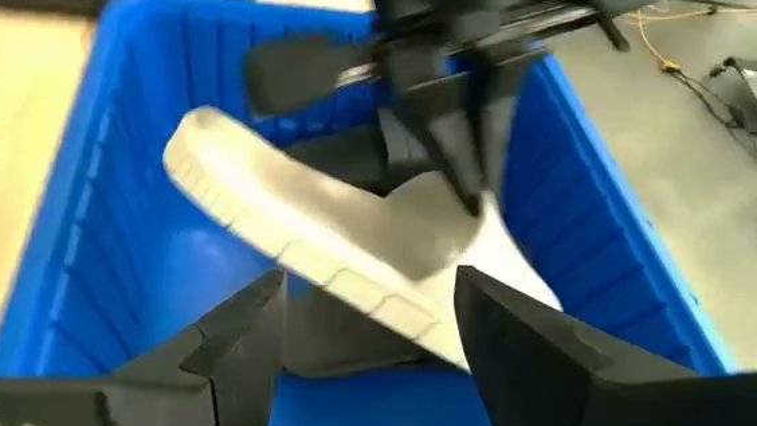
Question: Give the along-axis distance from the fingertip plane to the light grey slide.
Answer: Roughly 13.2 centimeters.

